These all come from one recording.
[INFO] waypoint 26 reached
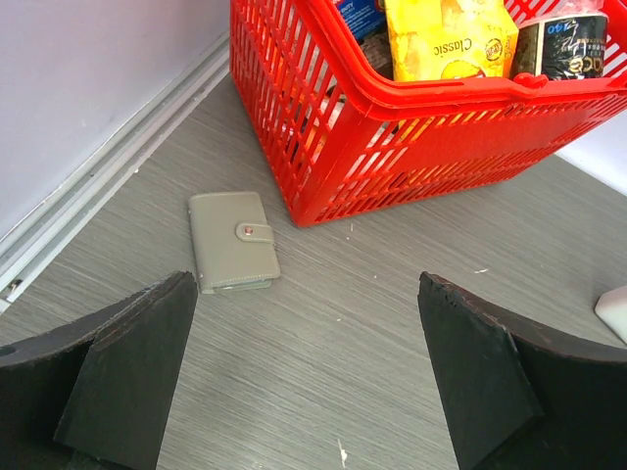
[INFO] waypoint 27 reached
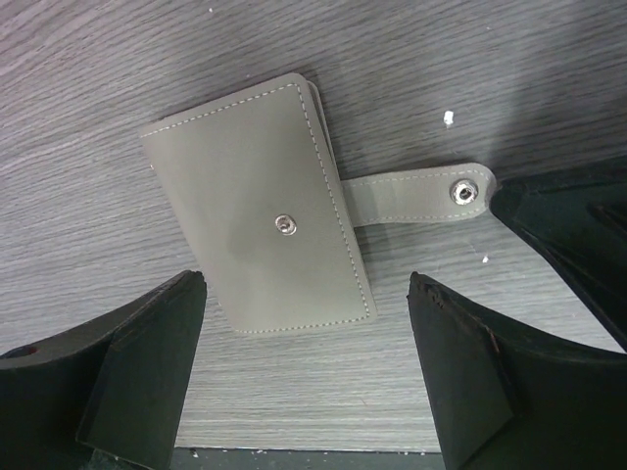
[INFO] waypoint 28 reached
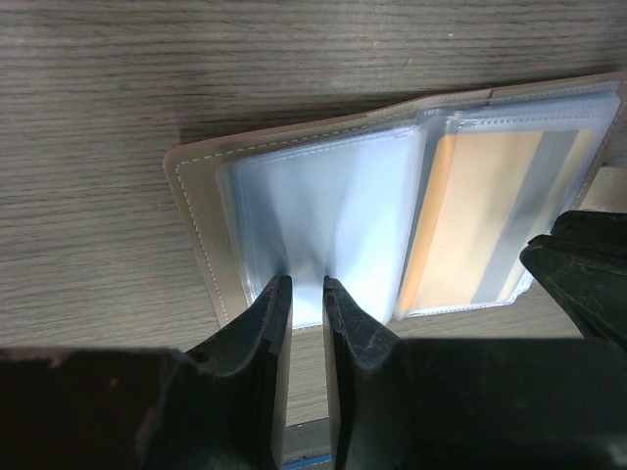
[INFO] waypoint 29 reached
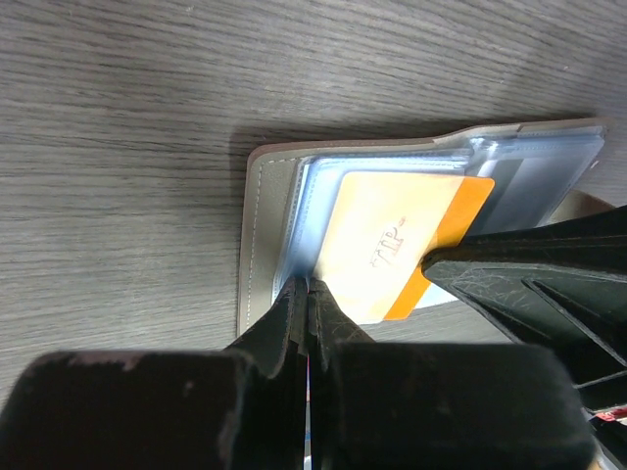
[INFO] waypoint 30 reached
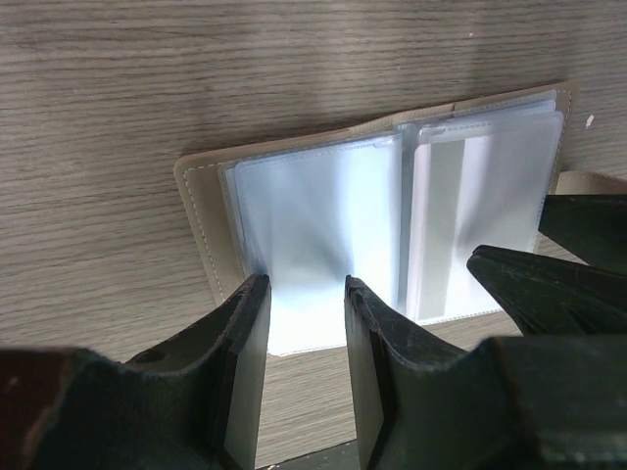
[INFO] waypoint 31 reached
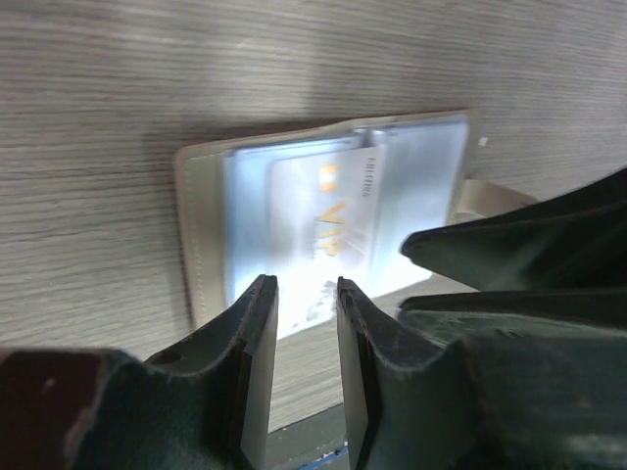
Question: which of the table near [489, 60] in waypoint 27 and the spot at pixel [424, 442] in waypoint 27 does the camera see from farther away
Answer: spot at pixel [424, 442] in waypoint 27

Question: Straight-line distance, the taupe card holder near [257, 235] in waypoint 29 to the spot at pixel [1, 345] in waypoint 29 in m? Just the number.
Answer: 0.087

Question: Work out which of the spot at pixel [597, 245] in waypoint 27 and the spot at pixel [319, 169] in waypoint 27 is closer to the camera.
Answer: spot at pixel [597, 245] in waypoint 27

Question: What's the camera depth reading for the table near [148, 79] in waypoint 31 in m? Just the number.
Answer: 0.121

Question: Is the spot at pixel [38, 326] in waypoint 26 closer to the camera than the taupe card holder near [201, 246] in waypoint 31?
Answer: No

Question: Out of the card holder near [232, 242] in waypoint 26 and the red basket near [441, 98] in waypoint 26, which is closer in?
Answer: red basket

